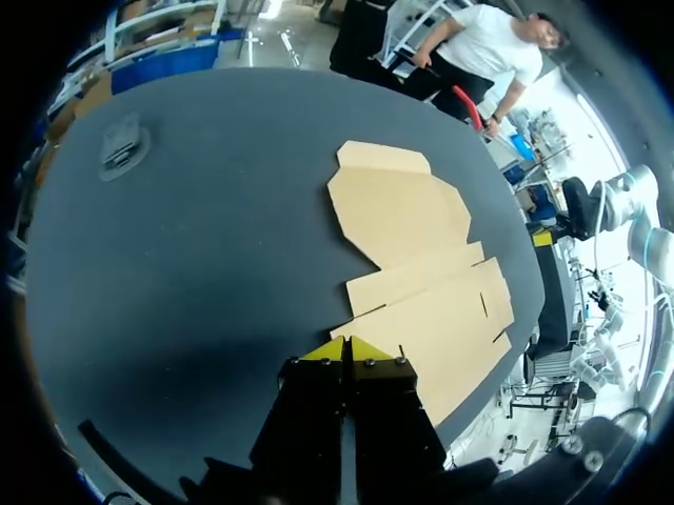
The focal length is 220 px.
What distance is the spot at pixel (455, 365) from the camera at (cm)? 26 centimeters
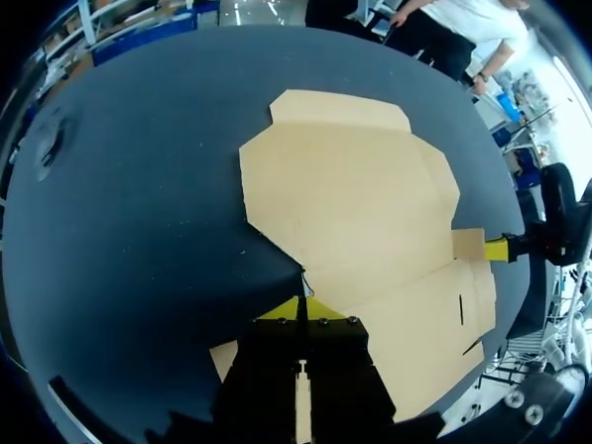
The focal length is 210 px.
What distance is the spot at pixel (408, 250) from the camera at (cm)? 19 centimeters
